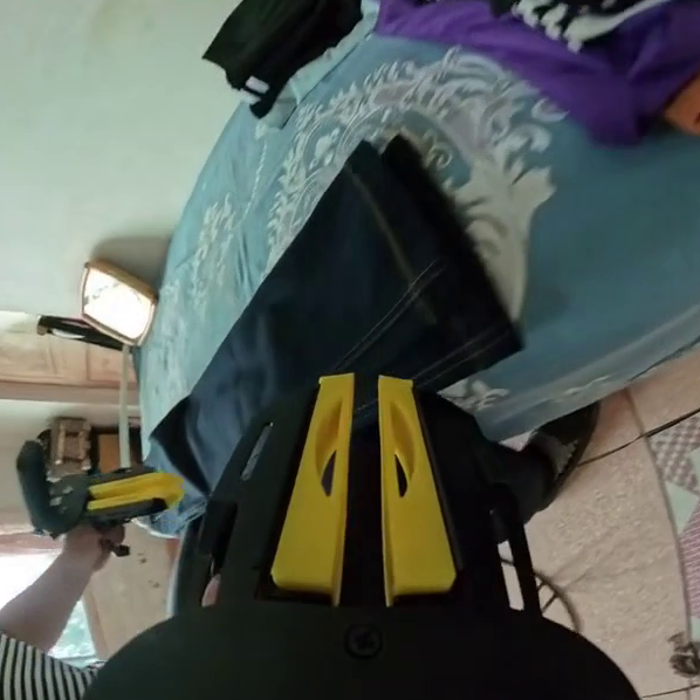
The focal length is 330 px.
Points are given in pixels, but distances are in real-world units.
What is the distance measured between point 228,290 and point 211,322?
4.14 inches

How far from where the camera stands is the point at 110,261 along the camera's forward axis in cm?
116.1

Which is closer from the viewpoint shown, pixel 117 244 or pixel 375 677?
pixel 375 677

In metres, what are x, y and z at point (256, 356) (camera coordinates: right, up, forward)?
(-0.122, -0.007, 0.423)

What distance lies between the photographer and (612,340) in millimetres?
177

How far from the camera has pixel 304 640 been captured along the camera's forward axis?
39mm

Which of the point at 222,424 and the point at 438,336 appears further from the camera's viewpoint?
the point at 222,424

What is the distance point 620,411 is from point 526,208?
0.58 metres

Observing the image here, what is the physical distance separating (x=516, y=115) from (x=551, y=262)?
12.3cm

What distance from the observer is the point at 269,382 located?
0.39 m

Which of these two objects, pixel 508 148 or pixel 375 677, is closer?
pixel 375 677

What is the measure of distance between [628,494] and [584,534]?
129 millimetres

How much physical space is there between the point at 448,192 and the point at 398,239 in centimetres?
5.4

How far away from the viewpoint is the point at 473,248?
20.7 centimetres

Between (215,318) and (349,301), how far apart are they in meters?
0.44

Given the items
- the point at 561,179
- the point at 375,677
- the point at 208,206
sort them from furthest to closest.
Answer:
the point at 208,206, the point at 561,179, the point at 375,677

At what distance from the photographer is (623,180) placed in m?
0.14

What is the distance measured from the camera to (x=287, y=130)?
1.659 feet

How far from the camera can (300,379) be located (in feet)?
1.10

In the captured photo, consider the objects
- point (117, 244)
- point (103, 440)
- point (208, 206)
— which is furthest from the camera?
point (103, 440)

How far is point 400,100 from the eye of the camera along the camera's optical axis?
0.965 ft

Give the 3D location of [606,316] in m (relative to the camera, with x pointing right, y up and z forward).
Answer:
(0.157, 0.025, 0.165)

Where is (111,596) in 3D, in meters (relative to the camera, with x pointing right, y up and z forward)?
(-2.455, -2.350, 2.167)
